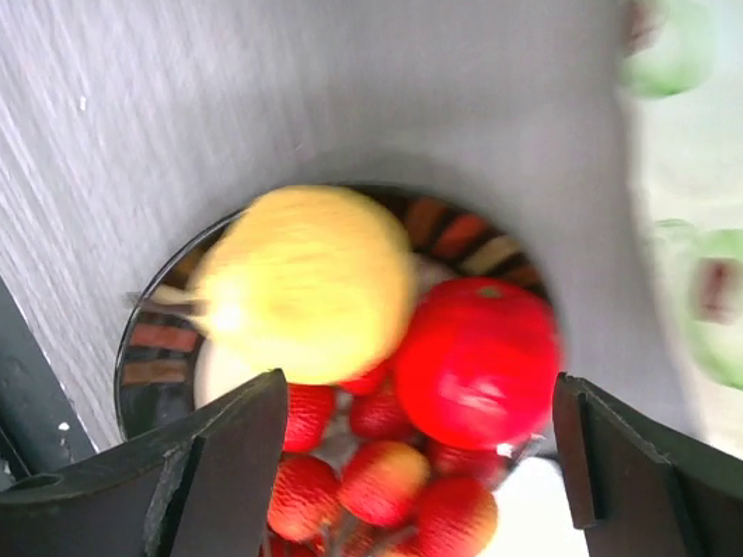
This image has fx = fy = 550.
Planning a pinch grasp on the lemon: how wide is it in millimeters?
I'd estimate 73mm.
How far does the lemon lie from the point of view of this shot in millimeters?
Roughly 178mm.
